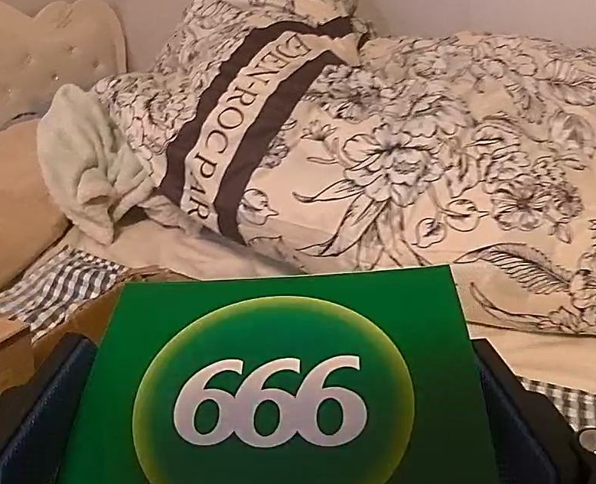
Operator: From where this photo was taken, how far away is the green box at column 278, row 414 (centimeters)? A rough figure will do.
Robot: about 9 centimeters
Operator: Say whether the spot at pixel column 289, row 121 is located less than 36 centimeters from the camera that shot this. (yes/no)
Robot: no
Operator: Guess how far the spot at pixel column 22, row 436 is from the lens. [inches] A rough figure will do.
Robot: about 3 inches
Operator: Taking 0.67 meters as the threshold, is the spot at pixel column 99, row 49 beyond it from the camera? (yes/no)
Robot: yes
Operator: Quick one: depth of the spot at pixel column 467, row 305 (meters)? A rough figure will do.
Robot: about 0.51 meters
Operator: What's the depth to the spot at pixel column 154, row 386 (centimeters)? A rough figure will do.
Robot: about 10 centimeters
